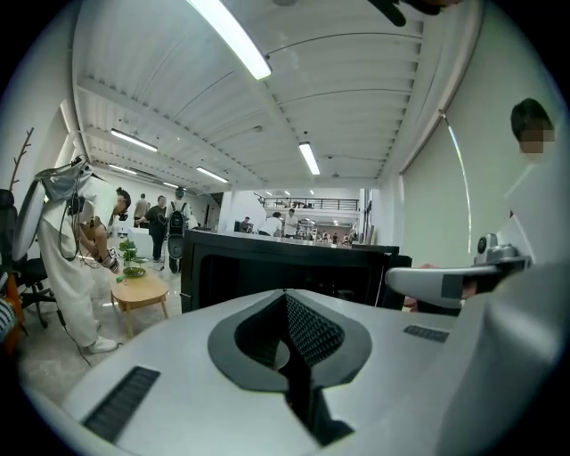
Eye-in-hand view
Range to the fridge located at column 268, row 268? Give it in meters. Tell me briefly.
About 0.48 m from the camera.

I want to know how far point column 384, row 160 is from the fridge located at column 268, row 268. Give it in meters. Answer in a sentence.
I'd say 3.46 m.

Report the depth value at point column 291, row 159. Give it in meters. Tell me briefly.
3.06 m from the camera.

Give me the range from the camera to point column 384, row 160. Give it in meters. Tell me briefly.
Approximately 2.46 m.

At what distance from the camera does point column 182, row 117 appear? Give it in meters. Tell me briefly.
Approximately 1.63 m.

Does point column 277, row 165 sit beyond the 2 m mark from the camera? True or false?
true

